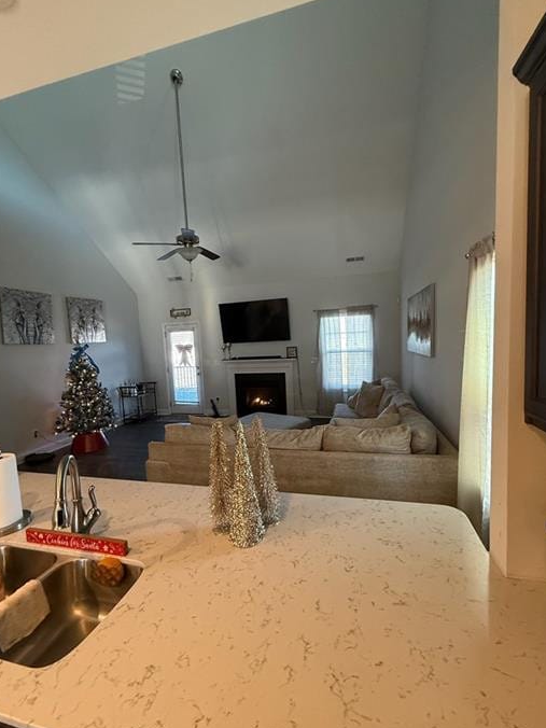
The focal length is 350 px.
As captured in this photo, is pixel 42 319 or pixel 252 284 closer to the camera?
pixel 42 319

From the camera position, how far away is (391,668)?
26.8 inches

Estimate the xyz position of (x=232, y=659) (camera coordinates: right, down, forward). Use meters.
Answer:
(-0.09, 0.62, 0.71)

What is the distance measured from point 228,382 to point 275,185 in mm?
3558

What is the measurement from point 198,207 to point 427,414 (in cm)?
403

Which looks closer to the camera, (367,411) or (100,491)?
(100,491)

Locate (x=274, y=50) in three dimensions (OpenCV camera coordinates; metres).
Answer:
(0.01, -2.90, 3.27)

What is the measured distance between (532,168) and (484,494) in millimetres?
1523

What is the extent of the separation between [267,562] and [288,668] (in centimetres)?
32

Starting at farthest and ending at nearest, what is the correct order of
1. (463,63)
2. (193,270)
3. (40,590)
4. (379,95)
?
1. (193,270)
2. (379,95)
3. (463,63)
4. (40,590)

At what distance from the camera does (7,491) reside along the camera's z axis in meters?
1.22

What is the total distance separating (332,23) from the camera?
9.96 feet

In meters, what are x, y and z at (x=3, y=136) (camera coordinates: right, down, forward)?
(-3.35, -2.83, 4.32)

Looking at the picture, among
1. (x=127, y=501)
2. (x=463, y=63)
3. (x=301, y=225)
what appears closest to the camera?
(x=127, y=501)

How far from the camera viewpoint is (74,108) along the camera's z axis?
12.6 ft

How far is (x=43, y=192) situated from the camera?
4.92 meters

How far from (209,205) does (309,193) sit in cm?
140

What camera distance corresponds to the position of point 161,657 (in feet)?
2.37

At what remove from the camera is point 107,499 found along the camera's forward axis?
1.46 metres

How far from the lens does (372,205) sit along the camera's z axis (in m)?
4.68

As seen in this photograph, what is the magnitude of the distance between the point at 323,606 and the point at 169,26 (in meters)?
1.84

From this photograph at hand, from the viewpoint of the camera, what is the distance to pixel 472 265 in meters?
1.92

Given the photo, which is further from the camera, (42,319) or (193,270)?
(193,270)
